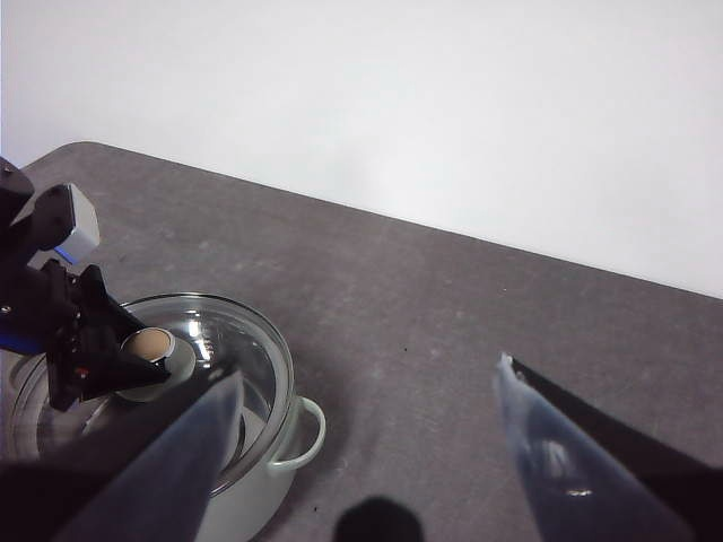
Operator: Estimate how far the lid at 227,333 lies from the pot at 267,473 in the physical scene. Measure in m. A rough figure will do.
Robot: approximately 0.16 meters
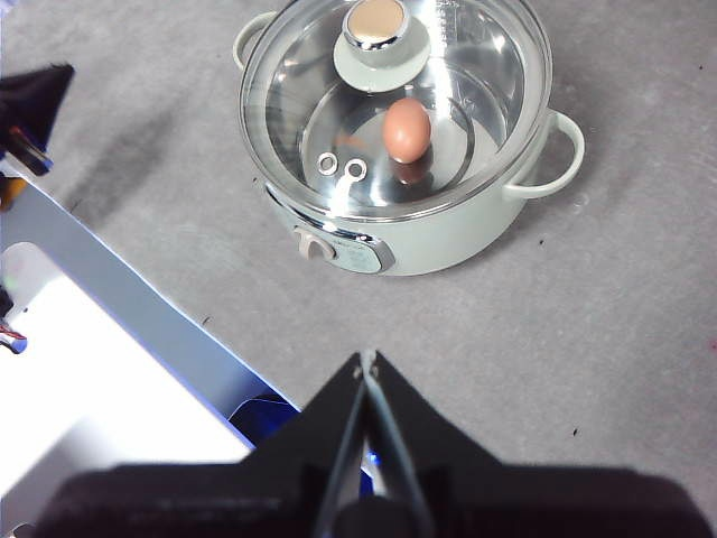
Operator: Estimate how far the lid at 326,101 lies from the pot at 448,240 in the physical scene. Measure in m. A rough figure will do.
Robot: approximately 0.21 meters
